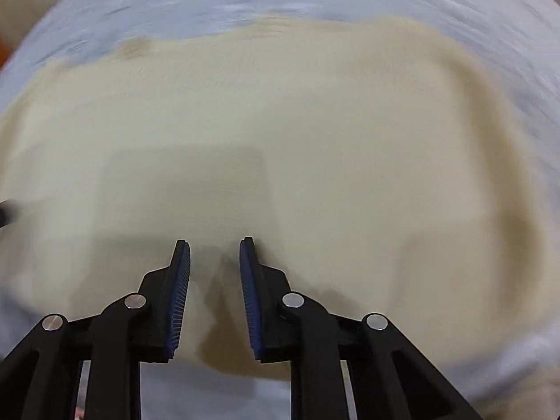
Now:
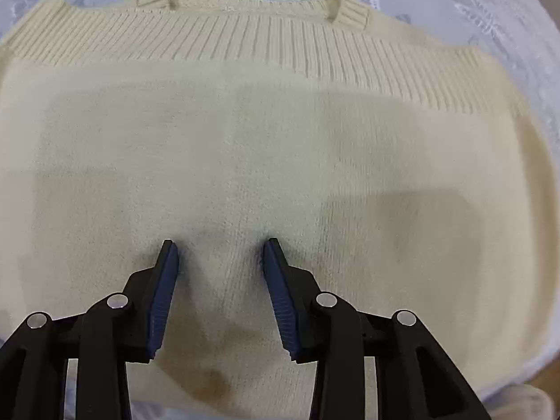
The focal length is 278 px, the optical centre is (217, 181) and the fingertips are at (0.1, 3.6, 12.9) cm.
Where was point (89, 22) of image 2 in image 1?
[87, 74]
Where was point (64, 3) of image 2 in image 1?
[64, 64]
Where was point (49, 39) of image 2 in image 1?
[54, 91]
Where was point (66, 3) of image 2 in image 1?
[68, 65]
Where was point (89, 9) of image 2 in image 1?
[86, 65]
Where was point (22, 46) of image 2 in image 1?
[36, 98]
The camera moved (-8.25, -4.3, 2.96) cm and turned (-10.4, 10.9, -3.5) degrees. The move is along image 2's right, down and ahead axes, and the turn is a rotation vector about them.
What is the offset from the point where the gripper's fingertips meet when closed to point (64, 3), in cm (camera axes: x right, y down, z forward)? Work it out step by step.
In image 1: (64, 64)
Lens distortion: large, but it mostly cancels out here
Without the rotation = (64, 64) rotated by (10.4, -10.9, 3.5) degrees = (-27, -39)
Disparity in x = -27 - 64 = -91 px
Pixels from centre = -27 - 217 = -244 px
Depth = (focal length * move right - pixels from centre * move ahead) / disparity = (278 * (-8.25) - (-244) * 2.96) / (-91) = (-2293.5 - (-722.24)) / (-91) = -1571.26 / (-91) = 17.3 cm
Right of the camera: about -13.1 cm
Down from the camera: about -15.2 cm
Offset = (right, down, depth) - fingertips = (-13.1, -15.2, 17.3) - (0.1, 3.6, 12.9) = (-13.2, -18.8, 4.4) cm
If I closed now, would that point be between the fingertips? no
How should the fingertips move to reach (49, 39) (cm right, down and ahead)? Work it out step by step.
In image 1: (54, 91)
Lens distortion: too large to triangulate
Depth: about 17.1 cm
Right of the camera: about -13.5 cm
Down from the camera: about -11.5 cm
Offset = (right, down, depth) - fingertips = (-13.5, -11.5, 17.1) - (0.1, 3.6, 12.9) = (-13.6, -15.1, 4.2) cm
If I closed now, would that point be between the fingertips? no
